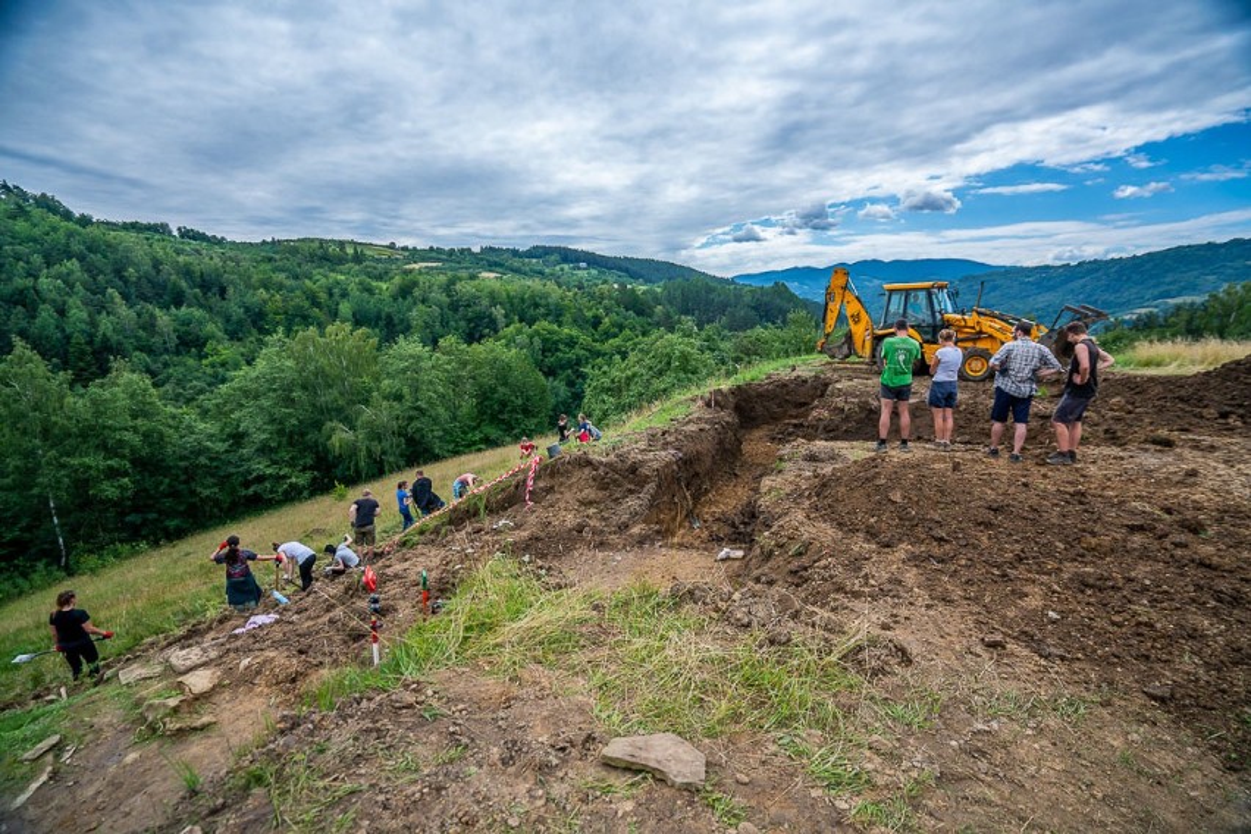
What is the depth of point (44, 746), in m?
3.705
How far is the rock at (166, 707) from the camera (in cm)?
376.0
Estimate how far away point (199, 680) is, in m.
4.000
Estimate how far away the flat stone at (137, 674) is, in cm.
462.9
